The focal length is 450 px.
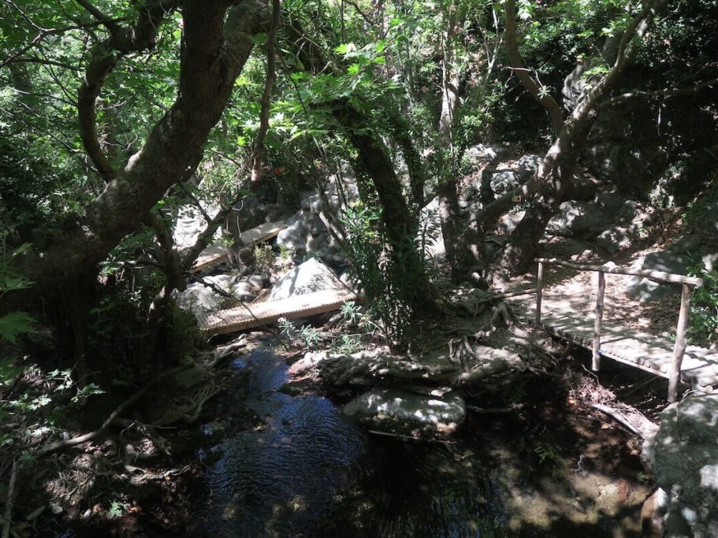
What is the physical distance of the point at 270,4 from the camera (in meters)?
3.32

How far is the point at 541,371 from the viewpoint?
488cm

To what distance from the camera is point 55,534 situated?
11.2ft

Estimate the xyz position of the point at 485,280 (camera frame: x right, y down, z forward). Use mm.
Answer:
(2031, 189, 7172)

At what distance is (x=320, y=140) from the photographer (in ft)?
16.0

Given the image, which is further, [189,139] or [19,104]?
[19,104]

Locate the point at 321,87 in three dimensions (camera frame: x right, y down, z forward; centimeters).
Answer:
(-28, -133, 329)

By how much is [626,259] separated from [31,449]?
787cm

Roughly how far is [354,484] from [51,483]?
2453 millimetres

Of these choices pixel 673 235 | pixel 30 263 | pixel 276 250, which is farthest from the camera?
pixel 276 250

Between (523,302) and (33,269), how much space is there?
5738 millimetres

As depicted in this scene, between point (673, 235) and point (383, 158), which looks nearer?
point (383, 158)

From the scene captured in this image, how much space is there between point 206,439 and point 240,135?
321cm

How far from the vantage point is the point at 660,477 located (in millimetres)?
2901

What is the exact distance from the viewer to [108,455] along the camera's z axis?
404 cm

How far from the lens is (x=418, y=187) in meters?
6.09

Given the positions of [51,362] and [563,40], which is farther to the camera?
[563,40]

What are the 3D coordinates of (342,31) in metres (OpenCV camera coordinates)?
(-0.16, -2.39, 4.51)

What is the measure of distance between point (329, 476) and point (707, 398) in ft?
9.84

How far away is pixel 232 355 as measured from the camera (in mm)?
6580

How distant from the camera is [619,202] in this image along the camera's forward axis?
7919 mm

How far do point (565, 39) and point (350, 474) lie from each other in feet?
30.2

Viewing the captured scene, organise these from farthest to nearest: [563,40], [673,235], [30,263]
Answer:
[563,40]
[673,235]
[30,263]
